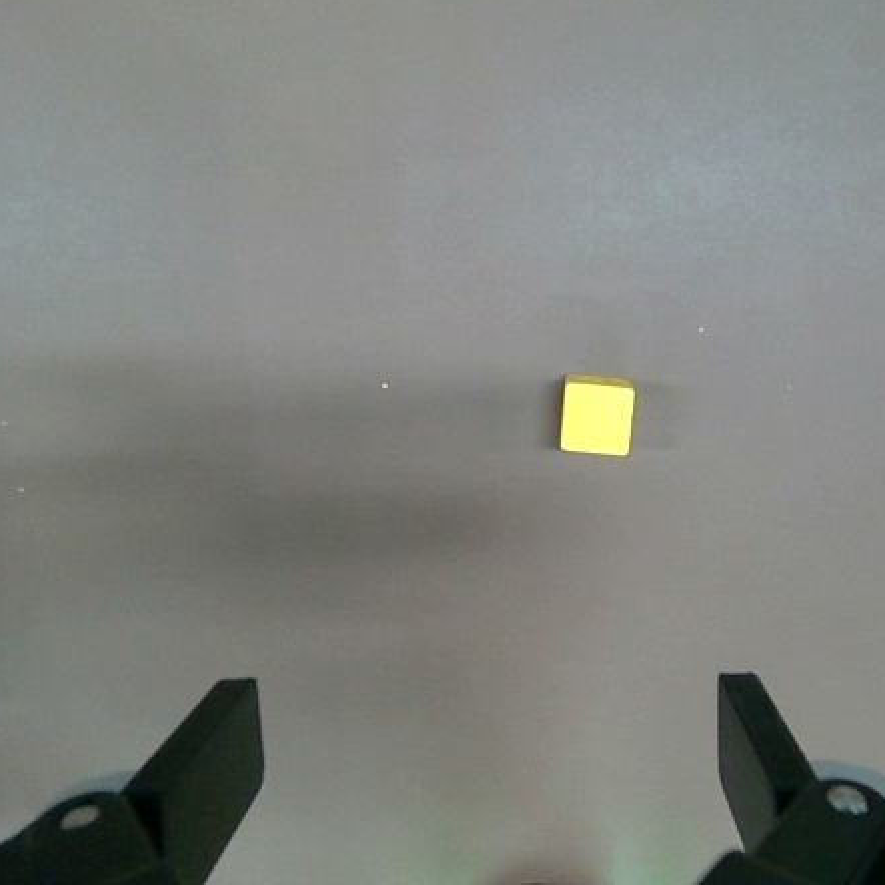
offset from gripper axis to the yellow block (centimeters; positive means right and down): (+6, -1)
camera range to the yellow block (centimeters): 56
